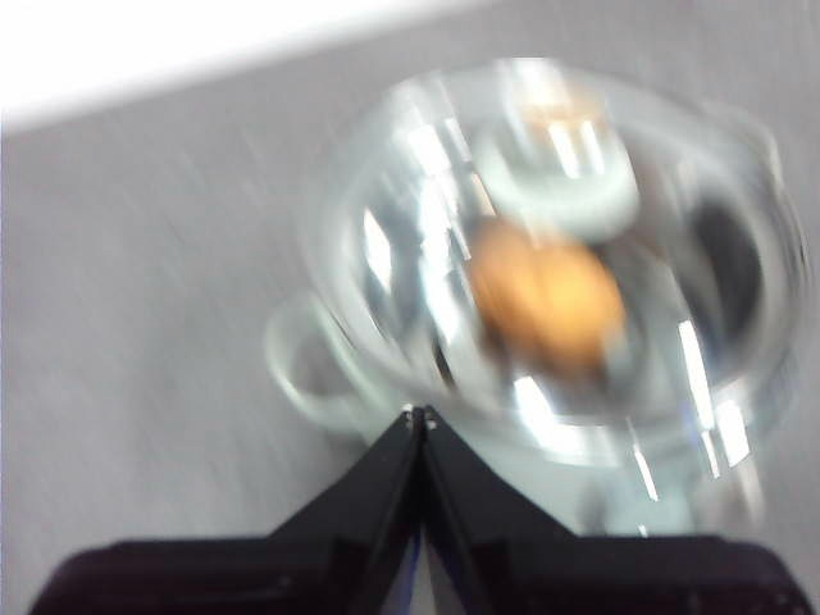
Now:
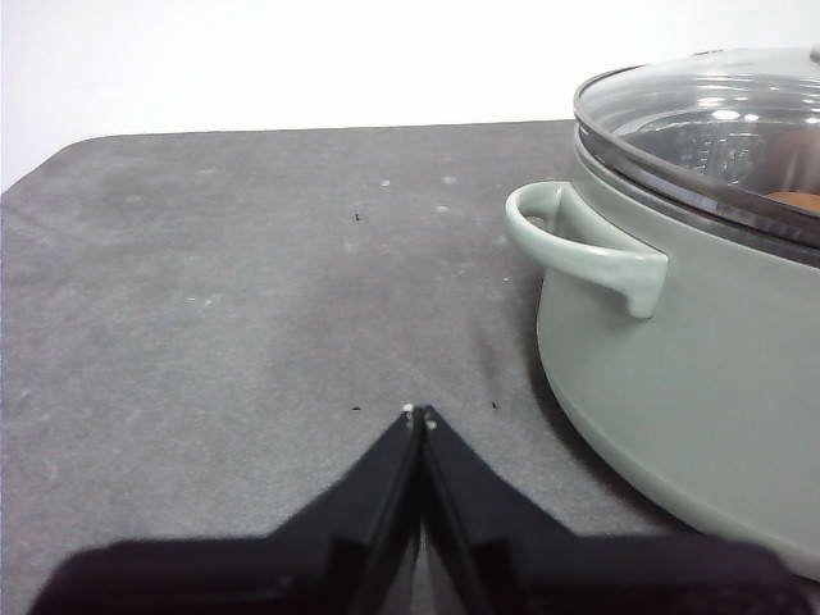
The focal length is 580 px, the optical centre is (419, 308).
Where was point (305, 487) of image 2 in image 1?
hidden
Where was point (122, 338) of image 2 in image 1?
out of view
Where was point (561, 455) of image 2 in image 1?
hidden
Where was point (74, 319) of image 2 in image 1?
out of view
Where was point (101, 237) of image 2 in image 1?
out of view
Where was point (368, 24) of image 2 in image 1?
out of view
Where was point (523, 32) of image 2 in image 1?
out of view
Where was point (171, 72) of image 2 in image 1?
out of view
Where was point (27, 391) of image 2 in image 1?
out of view
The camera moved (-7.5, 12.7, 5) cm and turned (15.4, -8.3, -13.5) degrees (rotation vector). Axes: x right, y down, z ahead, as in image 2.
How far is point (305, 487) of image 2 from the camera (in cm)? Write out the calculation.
Match in image 1: hidden, so can't triangulate
Estimated depth ≈ 25.9 cm
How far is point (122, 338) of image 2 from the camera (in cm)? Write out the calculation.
Match in image 1: out of view, so can't triangulate
Estimated depth ≈ 35.1 cm
